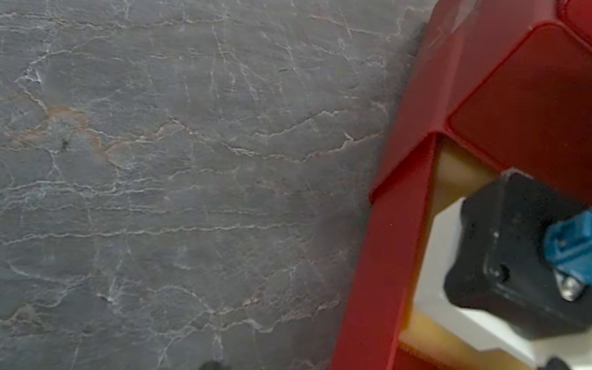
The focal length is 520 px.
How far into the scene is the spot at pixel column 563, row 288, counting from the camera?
13.4 centimetres.
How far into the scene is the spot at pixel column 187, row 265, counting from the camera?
24.6 centimetres.
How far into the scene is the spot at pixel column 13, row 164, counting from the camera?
23.7 centimetres.
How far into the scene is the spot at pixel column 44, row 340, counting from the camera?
21.5 centimetres.
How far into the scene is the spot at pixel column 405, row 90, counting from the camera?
33.6 centimetres.
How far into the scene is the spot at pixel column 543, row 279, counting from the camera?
13.4 centimetres.
